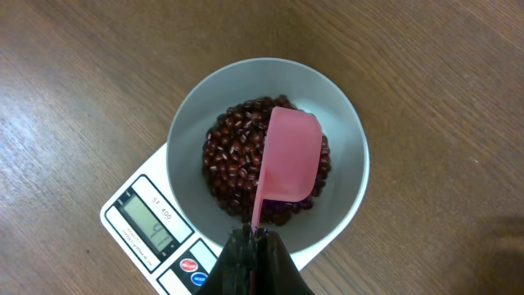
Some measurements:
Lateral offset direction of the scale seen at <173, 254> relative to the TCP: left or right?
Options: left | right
left
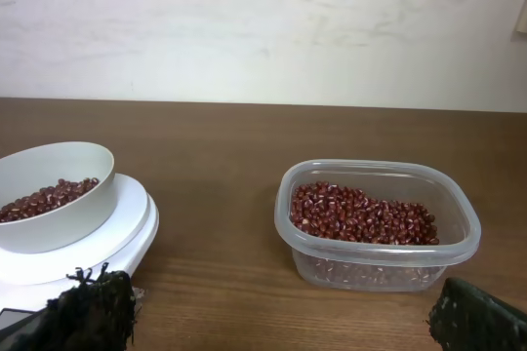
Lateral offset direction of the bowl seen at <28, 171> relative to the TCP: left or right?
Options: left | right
left
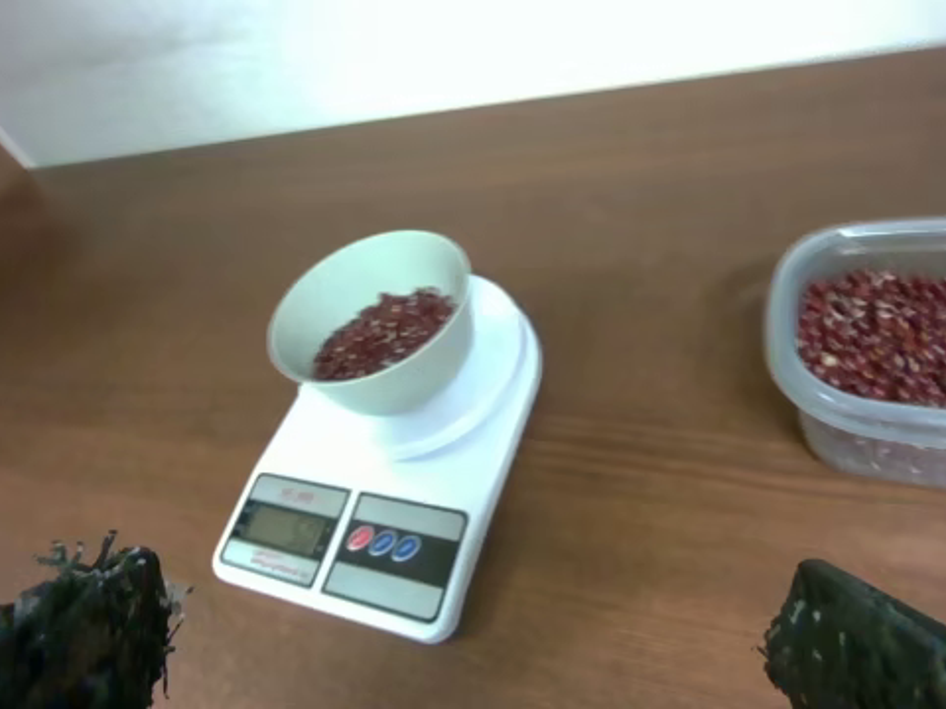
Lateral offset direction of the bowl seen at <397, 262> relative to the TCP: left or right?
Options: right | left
left
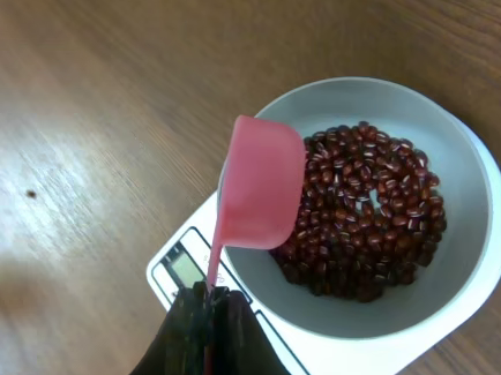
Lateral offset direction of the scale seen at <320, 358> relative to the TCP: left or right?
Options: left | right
right
